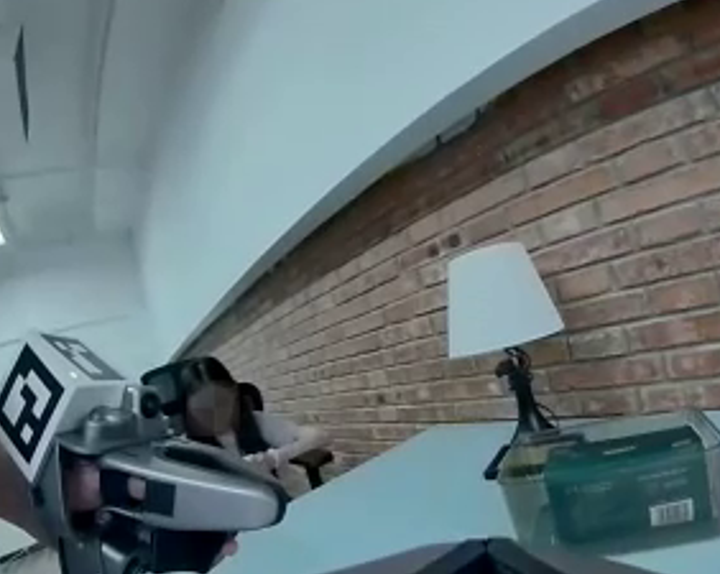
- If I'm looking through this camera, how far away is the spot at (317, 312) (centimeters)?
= 146.1
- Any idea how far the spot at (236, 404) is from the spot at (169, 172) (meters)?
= 2.011
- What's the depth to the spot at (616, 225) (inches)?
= 22.4
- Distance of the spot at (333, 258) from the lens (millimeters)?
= 1330
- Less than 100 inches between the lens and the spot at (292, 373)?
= yes
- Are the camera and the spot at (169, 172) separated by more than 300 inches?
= no
